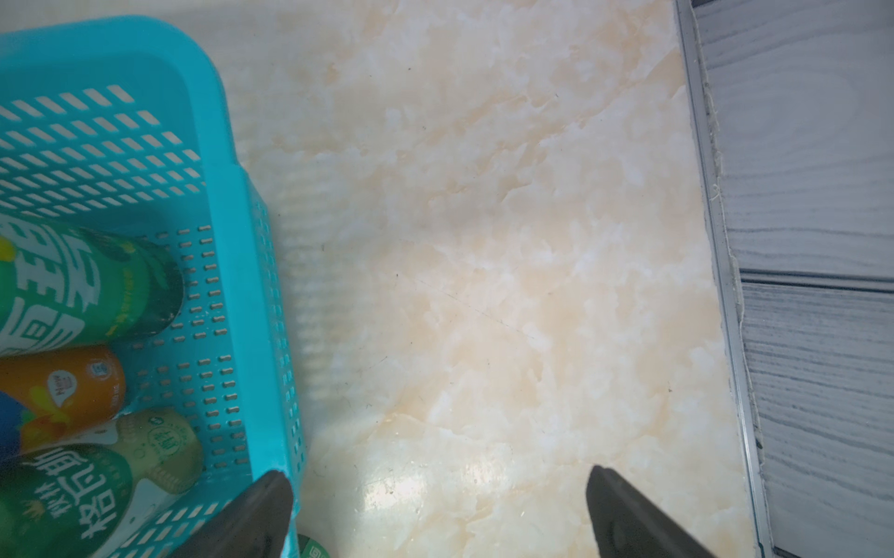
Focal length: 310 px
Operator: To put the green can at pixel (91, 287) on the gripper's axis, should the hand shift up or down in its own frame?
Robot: up
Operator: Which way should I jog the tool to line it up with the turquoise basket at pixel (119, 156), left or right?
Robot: left
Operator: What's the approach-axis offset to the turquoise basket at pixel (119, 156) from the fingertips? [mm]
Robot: 125 mm
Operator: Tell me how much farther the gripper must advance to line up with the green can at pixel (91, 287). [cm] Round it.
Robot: 8 cm
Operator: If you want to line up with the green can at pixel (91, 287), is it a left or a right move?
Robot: left
